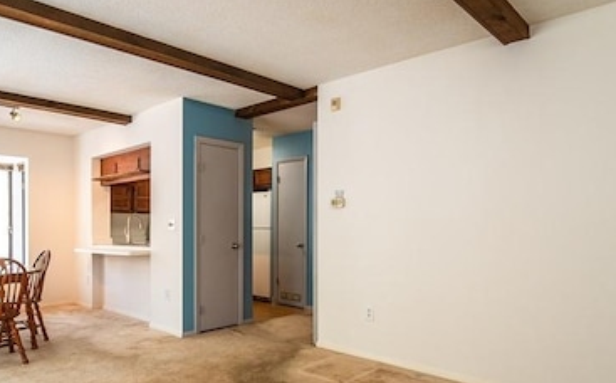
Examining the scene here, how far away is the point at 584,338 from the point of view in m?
2.93

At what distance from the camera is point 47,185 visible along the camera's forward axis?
6.60m

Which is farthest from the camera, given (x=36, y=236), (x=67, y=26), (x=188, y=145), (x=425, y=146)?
(x=36, y=236)

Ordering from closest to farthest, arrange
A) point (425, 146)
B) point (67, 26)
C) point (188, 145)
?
point (67, 26), point (425, 146), point (188, 145)

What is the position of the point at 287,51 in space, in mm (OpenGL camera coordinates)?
(-171, 1110, -3741)

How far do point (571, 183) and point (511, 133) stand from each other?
536 mm

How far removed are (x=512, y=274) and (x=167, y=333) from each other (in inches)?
140

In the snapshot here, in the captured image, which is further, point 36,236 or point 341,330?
point 36,236

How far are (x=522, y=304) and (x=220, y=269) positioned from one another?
3.21m

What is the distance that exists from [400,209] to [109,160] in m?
4.49

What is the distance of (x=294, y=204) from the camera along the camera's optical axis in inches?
257

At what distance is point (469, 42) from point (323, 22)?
3.82 ft

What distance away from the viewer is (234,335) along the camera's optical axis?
476 centimetres

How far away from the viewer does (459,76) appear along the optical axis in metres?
3.63

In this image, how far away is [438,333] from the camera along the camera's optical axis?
3568 mm

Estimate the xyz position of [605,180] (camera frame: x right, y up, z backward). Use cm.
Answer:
(188, 5, -297)

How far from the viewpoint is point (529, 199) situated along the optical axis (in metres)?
3.24

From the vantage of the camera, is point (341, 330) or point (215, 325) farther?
point (215, 325)

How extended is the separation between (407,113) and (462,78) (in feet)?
1.68

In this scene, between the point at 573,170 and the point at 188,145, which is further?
the point at 188,145

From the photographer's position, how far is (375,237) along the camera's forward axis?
404 centimetres

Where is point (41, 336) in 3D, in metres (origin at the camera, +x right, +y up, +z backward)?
(-2.88, -1.57, -4.59)

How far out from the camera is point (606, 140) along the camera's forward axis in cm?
298
